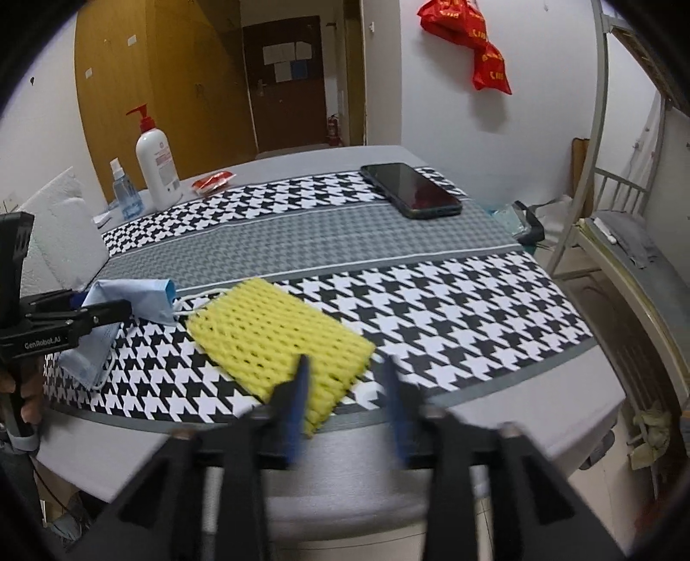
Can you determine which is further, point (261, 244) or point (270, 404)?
point (261, 244)

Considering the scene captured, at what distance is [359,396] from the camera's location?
143mm

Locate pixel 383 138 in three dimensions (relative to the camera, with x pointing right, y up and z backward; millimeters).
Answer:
(238, 970, -1437)

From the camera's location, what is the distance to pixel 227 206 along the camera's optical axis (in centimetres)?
33.4

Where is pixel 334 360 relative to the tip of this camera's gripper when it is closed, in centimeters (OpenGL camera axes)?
(-0.8, -0.2, -2.0)

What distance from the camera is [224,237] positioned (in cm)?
27.1

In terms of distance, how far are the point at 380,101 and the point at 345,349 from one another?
66.82 inches

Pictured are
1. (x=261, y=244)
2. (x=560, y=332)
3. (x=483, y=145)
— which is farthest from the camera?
(x=483, y=145)

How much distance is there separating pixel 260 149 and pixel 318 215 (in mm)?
3840

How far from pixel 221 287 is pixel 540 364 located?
26.0 centimetres

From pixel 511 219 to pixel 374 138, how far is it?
1.07 metres

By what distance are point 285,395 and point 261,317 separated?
8.8cm

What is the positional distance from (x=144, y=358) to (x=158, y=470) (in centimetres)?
15.6

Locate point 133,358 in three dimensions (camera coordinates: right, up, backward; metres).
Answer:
(-0.174, -0.053, -0.161)

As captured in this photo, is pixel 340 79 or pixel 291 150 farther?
pixel 291 150

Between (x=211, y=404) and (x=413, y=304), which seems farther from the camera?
(x=413, y=304)

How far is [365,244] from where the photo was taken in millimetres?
245

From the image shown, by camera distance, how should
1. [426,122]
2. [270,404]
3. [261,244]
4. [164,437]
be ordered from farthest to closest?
1. [426,122]
2. [261,244]
3. [164,437]
4. [270,404]

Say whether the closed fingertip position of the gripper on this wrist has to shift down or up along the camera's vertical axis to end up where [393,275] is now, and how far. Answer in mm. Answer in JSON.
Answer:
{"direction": "up", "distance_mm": 51}

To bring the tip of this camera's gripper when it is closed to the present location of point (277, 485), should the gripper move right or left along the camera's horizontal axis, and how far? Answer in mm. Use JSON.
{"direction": "left", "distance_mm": 36}

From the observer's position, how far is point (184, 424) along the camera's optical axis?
0.13 meters

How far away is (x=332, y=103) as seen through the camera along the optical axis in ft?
9.84

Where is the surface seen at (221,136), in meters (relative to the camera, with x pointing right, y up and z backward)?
(-1.136, 1.443, -1.913)

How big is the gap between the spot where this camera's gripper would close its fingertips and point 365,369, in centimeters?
3.0

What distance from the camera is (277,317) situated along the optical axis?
0.17 meters

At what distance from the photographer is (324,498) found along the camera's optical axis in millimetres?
102

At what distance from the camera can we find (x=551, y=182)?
1.34m
